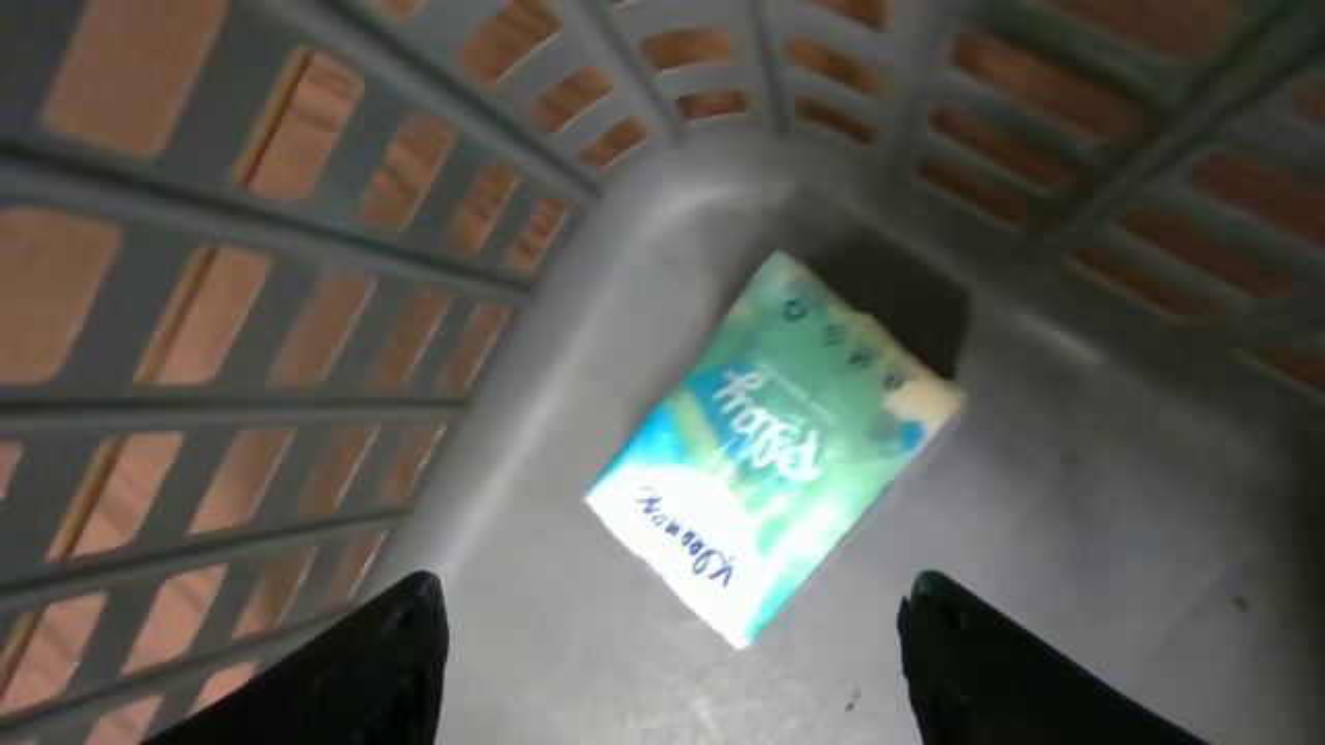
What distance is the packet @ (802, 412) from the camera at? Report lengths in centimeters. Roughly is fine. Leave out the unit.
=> 14
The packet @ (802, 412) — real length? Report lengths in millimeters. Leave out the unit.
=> 74
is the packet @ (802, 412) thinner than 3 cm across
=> no
